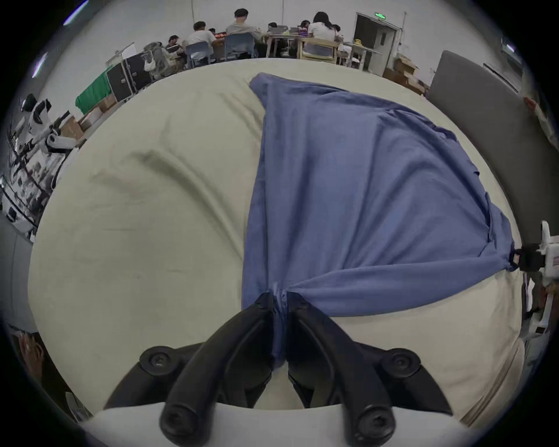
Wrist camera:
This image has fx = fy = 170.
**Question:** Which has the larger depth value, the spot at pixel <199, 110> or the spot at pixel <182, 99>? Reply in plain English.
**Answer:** Between the spot at pixel <182, 99> and the spot at pixel <199, 110>, the one that lies farther from the camera is the spot at pixel <182, 99>.

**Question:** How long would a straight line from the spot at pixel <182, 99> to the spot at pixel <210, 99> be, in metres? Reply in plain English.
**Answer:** A straight line from the spot at pixel <182, 99> to the spot at pixel <210, 99> would be 0.107 m long.

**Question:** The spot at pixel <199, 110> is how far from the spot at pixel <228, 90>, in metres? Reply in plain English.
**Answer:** Between the spot at pixel <228, 90> and the spot at pixel <199, 110>, the distance is 0.101 m.

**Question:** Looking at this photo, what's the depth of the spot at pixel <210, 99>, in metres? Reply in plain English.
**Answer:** From the lens, the spot at pixel <210, 99> is about 0.251 m away.

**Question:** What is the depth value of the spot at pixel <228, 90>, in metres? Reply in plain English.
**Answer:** The spot at pixel <228, 90> sits 0.274 m from the camera.

